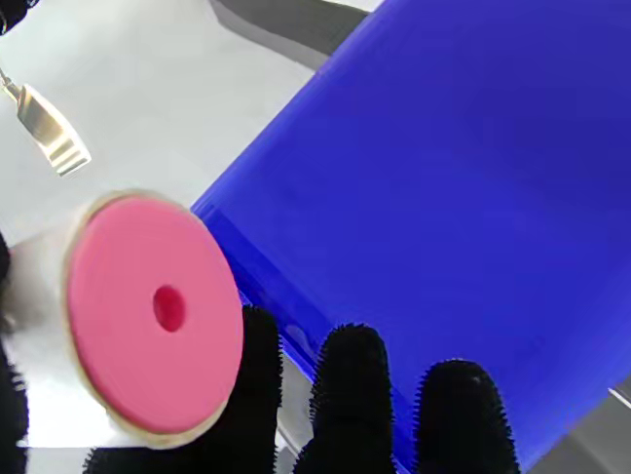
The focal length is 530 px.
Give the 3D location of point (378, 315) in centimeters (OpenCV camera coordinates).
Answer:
(2.8, 3.7, 26.2)

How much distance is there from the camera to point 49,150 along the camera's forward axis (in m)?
0.788

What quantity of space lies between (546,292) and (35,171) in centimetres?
76.8

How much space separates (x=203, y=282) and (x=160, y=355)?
0.018 meters

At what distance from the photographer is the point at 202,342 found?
93 millimetres

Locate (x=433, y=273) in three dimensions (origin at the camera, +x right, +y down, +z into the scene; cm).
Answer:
(5.1, 1.8, 26.1)

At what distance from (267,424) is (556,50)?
0.221 meters

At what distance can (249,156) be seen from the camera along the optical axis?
306mm

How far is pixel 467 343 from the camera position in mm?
249

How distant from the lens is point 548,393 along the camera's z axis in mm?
240

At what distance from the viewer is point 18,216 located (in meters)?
0.768

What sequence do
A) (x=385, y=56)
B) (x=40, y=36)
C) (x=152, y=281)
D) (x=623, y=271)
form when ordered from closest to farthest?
(x=152, y=281) < (x=623, y=271) < (x=385, y=56) < (x=40, y=36)

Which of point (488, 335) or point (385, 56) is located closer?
point (488, 335)

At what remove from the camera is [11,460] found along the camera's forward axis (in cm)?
5.5

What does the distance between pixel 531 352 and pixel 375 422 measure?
0.137 m

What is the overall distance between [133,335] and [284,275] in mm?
198

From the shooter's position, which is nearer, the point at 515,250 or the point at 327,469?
the point at 327,469

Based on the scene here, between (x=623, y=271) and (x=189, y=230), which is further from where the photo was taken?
(x=623, y=271)

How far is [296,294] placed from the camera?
274 mm

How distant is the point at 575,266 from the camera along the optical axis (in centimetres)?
24.8

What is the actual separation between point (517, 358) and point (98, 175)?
664mm

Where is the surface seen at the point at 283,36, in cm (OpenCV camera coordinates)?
(-4.7, -25.7, 72.8)

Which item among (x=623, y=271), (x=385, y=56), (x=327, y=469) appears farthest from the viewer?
(x=385, y=56)
